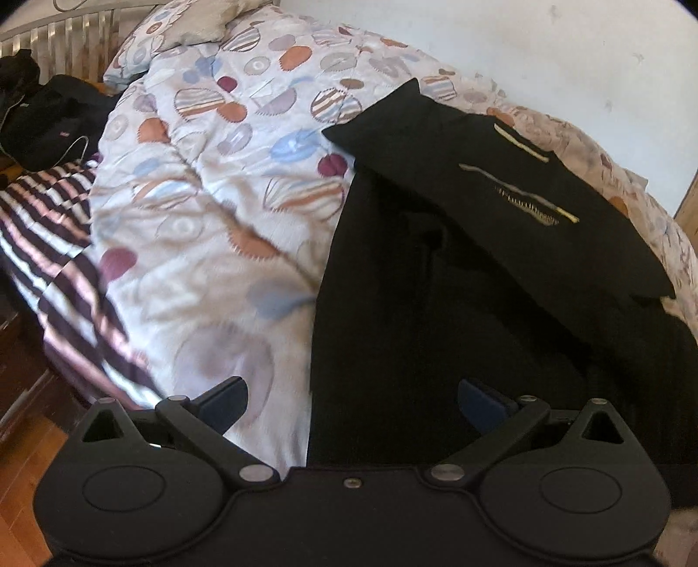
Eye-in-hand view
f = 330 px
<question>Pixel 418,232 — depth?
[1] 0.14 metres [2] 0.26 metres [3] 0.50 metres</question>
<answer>[2]</answer>
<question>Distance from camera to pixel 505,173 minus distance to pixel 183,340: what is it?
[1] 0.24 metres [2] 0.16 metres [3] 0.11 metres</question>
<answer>[1]</answer>
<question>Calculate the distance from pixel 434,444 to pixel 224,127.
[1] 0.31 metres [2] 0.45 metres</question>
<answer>[2]</answer>
